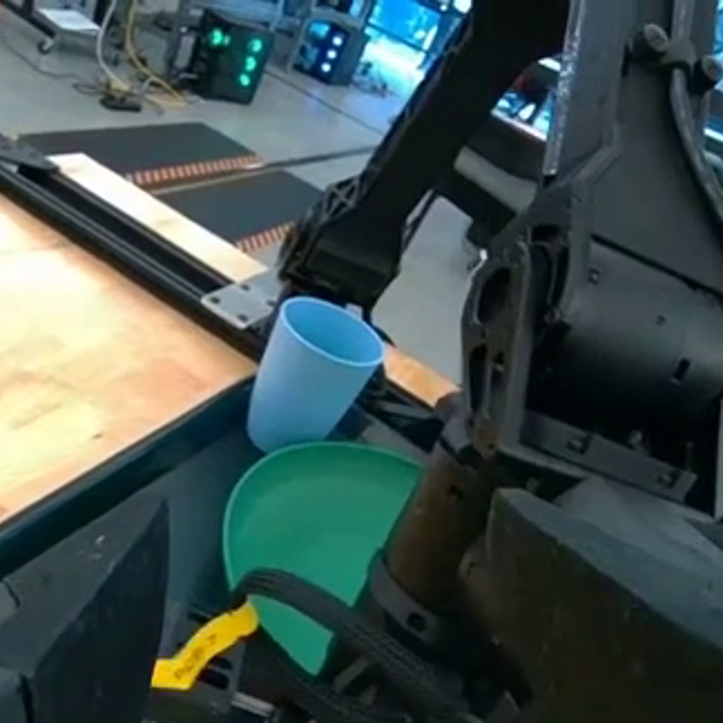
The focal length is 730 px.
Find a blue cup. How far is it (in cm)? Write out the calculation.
Pixel: (313, 371)
Edge pixels: (259, 364), (356, 397)
Span in the image = sqrt((356 - 259)^2 + (397 - 364)^2) = 102 px
Real span: about 7.4 cm
Depth = focal length * real span / span in the image = 730 * 7.4 / 102 = 53.0 cm
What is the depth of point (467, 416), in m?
0.210
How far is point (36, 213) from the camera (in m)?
0.698
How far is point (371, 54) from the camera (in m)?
5.589
